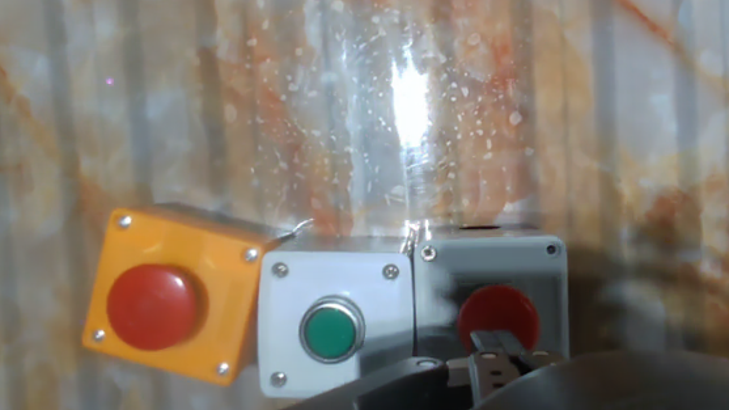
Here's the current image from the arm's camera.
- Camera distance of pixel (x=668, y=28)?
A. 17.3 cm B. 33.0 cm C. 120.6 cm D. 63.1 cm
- B
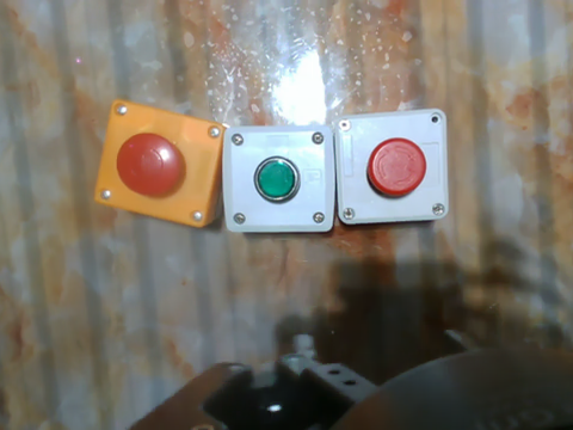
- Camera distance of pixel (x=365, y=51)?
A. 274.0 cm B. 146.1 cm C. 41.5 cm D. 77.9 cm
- C
